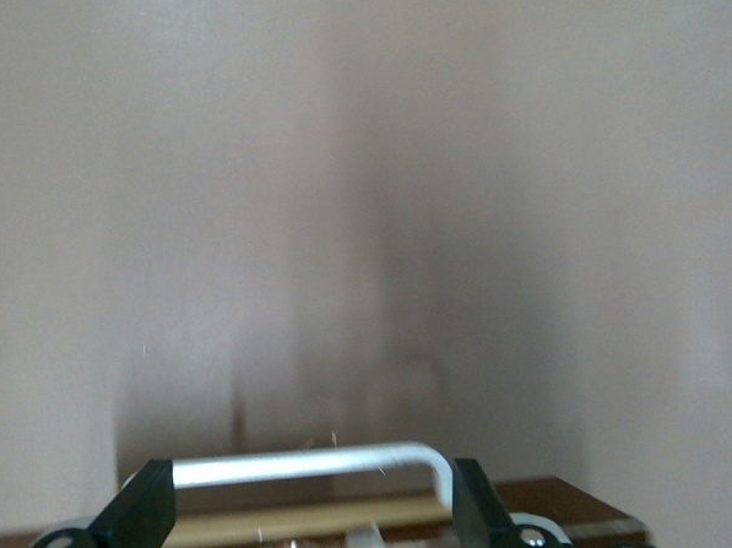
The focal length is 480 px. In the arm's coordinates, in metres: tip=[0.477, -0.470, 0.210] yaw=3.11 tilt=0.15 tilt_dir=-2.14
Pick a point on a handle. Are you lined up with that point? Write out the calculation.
Handle: at (188, 475)
Where the gripper would land: (310, 379)
Offset right in the image ≈ -0.077 m
Offset up in the image ≈ -0.044 m
Image right, in the arm's axes = (cos(yaw), sin(yaw)) = (cos(3.11), sin(3.11)) = (-1.000, 0.032)
Image up, in the arm's axes = (-sin(yaw), cos(yaw)) = (-0.032, -1.000)
Move = offset right × image right + offset up × image up = -0.077 × (-1.000, 0.032) + (-0.044) × (-0.032, -1.000) = (0.078, 0.042) m
Goal = tip + move = (0.477, -0.470) + (0.078, 0.042) = (0.555, -0.428) m
Length of the move = √(0.078² + 0.042²) = 0.089 m
Lined up (within 0.02 m)? 0.089 ≥ 0.02, so no
